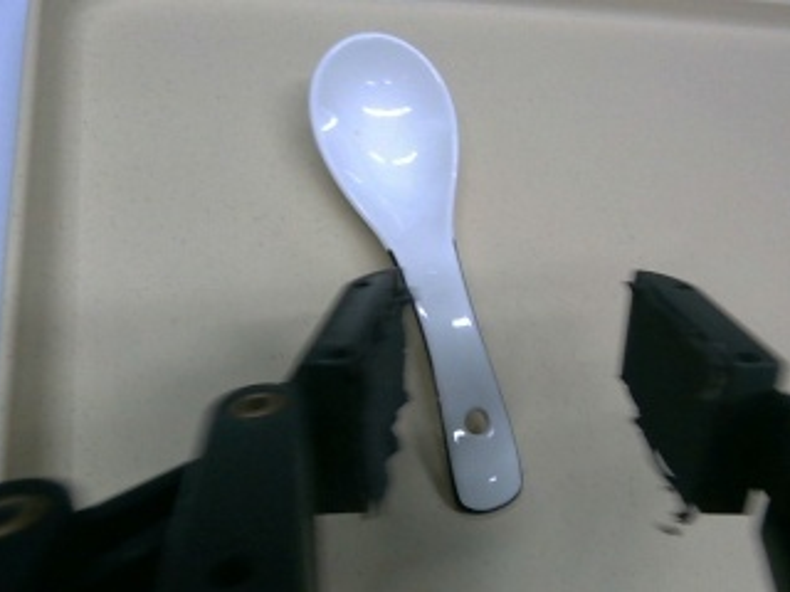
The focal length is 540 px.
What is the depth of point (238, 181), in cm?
15.3
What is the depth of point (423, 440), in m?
0.133
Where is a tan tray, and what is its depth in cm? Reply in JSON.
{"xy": [712, 141], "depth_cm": 22.0}
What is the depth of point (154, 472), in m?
0.114
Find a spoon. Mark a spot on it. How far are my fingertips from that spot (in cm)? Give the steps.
Where the fingertips would meet: pixel (512, 331), depth ≈ 11.4 cm
Spoon: pixel (381, 102), depth ≈ 16.0 cm
Forward = object depth - fingertip depth = 16.0 - 11.4 = 4.6 cm
Right of the fingertips ≈ -3.5 cm
Down from the fingertips ≈ -6.5 cm
Total distance = √(forward² + right² + down²) = √(4.6² + (-3.5)² + (-6.5)²) = 8.7 cm
